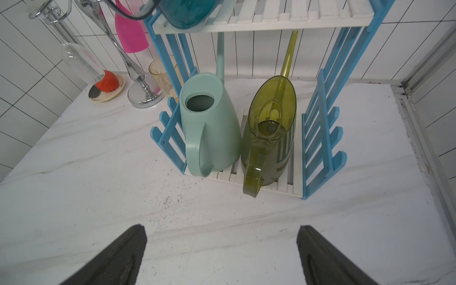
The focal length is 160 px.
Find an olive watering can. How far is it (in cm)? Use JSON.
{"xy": [268, 137], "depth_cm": 25.4}
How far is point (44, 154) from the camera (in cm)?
53.1
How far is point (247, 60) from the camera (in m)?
0.552
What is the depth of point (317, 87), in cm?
32.8
